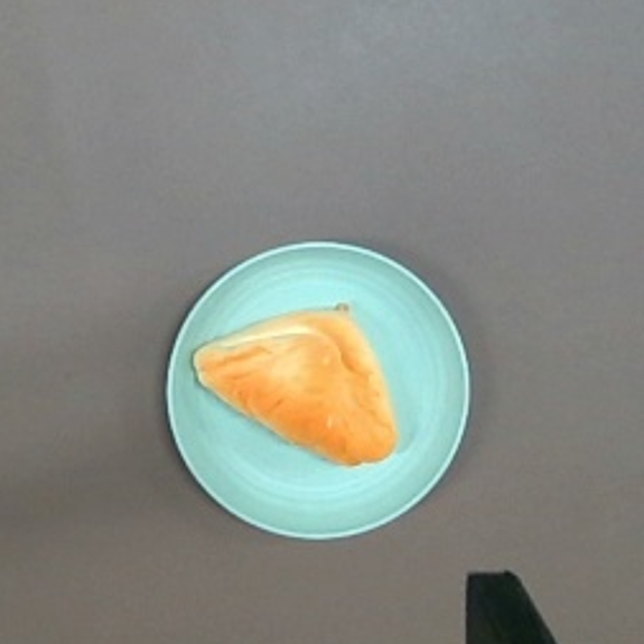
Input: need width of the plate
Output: About 0.200 metres.
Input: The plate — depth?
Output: Somewhere near 0.660 metres.
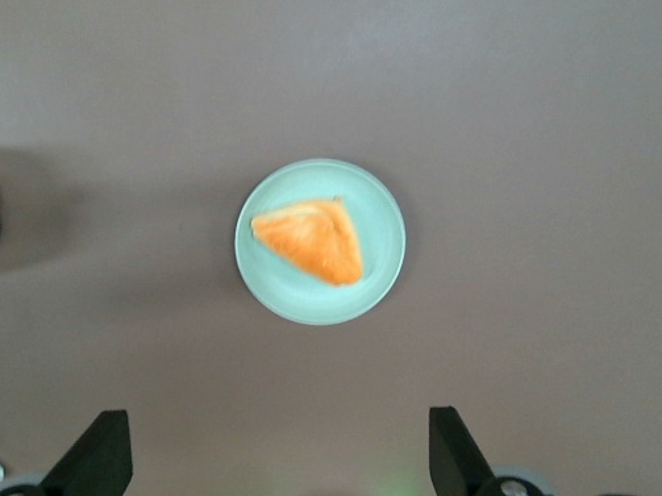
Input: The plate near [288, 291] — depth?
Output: Somewhere near 0.621 metres.
